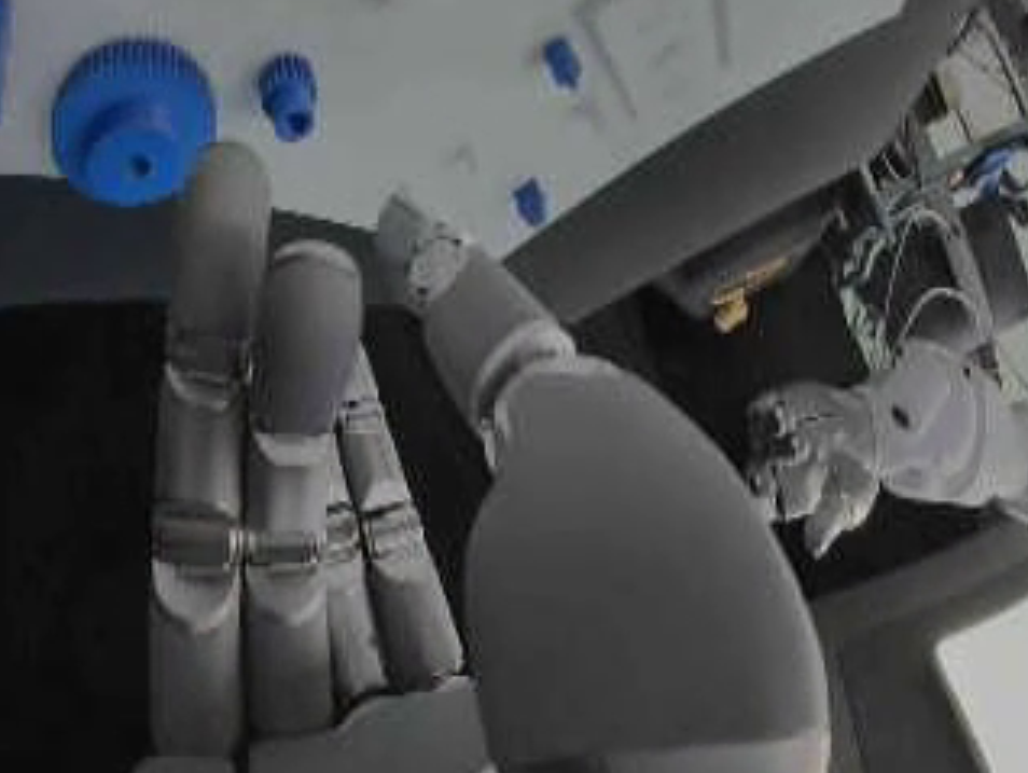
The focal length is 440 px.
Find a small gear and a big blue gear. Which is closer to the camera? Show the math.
Small gear: at (289, 95), depth ~ 12.5 cm
Big blue gear: at (134, 121), depth ~ 9.8 cm
Compare the depths: 9.8 < 12.5
Closer to the camera: big blue gear
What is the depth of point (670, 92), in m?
0.22
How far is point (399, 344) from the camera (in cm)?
88.2
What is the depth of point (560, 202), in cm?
31.5
